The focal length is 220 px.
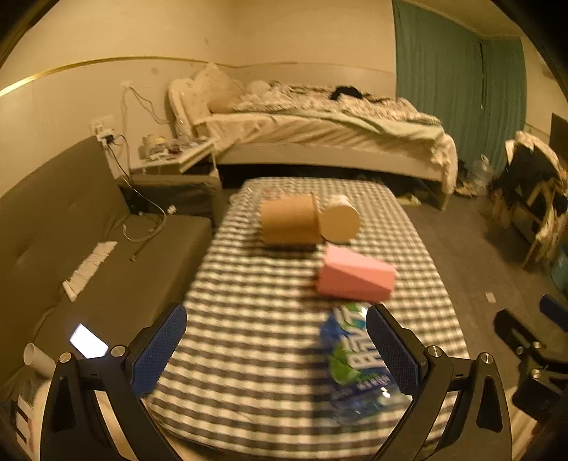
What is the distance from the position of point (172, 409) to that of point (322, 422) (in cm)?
15.7

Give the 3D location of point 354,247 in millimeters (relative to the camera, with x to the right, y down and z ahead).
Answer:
(133, 8, 356)

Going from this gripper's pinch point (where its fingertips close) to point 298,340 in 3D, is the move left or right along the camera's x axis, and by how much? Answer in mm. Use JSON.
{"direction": "right", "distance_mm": 25}

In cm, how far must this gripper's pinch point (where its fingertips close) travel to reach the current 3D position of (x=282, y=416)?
14.2

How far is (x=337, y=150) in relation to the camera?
4.317 feet

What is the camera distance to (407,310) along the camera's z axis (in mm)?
251

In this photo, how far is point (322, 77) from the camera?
2.113 meters

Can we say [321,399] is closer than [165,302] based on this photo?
Yes

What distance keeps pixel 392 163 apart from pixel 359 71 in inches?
69.35

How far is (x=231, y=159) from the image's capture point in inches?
58.29

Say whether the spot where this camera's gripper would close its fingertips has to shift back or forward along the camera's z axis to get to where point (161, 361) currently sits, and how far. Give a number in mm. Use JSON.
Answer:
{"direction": "back", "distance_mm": 55}

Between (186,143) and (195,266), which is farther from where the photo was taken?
(186,143)

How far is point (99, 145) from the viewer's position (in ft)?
2.242

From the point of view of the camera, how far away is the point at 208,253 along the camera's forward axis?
35.7 cm

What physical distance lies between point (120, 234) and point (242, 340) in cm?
84.5

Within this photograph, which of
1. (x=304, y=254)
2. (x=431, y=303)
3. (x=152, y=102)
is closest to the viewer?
(x=431, y=303)

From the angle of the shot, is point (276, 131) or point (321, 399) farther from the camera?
point (276, 131)

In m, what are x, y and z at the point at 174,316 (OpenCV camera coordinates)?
(-0.050, 0.036, 0.094)

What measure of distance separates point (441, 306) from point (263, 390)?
270 mm

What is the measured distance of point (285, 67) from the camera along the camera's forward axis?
6.888 feet

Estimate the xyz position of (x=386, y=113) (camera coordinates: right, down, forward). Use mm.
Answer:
(763, -894, 1175)

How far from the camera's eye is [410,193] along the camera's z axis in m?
1.492

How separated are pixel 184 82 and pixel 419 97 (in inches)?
112.24

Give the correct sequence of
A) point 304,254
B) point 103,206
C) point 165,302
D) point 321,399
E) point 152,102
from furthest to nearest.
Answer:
point 152,102, point 103,206, point 165,302, point 304,254, point 321,399

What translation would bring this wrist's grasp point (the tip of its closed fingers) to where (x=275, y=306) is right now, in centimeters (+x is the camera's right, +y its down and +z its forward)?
(-0.1, 4.8, 14.5)

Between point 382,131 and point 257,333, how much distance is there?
143.2 cm

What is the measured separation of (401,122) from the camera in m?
1.142
